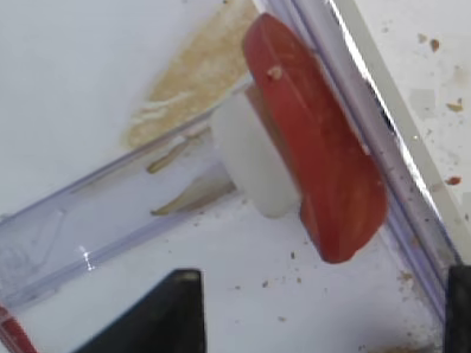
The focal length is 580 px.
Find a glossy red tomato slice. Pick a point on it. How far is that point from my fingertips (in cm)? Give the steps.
Where the fingertips would meet: at (326, 309), depth ≈ 12.1 cm
Glossy red tomato slice: at (339, 181), depth ≈ 17.9 cm
Ahead = object depth - fingertip depth = 17.9 - 12.1 = 5.8 cm
Right of the fingertips ≈ 0.5 cm
Down from the fingertips ≈ -2.6 cm
Distance = sqrt(ahead^2 + right^2 + down^2) = sqrt(5.8^2 + 0.5^2 + (-2.6)^2) = 6.4 cm
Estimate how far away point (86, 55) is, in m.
0.220
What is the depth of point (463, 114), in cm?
22.6
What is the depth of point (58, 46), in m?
0.219
